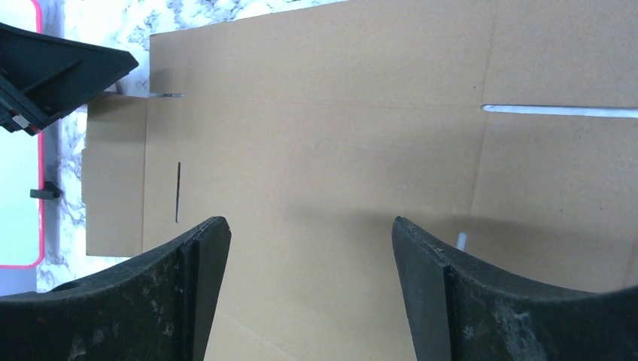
<question>How distant is the longer cut located at (560, 110) from the thin slit located at (177, 192)? Reply in plain English.</question>
<answer>Close to 30.4 centimeters.</answer>
<question>Report the depth value at the spot at (191, 159). Reply in plain English.</question>
<answer>Around 30.3 centimeters.</answer>
<question>Please identify which of the longer cut located at (560, 110) and the spot at (293, 245) is nearest the camera. Reply in plain English.</question>
<answer>Pretty sure it's the longer cut located at (560, 110).</answer>
<question>From the camera's point of view, is the cardboard located at (323, 150) more than 46 centimeters away? Write 1 for yes and 0 for no.</question>
<answer>0</answer>
<question>Estimate the true distance between the spot at (293, 245) and the cardboard located at (323, 150). Reply in plain English.</question>
<answer>I'd say 7.2 centimeters.</answer>
<question>Please compare the spot at (376, 141) and the thin slit located at (177, 192) and say which is nearer to the camera. Reply in plain English.</question>
<answer>the spot at (376, 141)</answer>
<question>How much further away from here is the spot at (64, 192) than the spot at (524, 182)? Reply in plain English.</question>
<answer>My estimate is 36.7 centimeters.</answer>
<question>From the camera's point of view, is the spot at (566, 90) or the spot at (253, 251) farther away? Reply in plain English.</question>
<answer>The spot at (253, 251), I'd say.</answer>
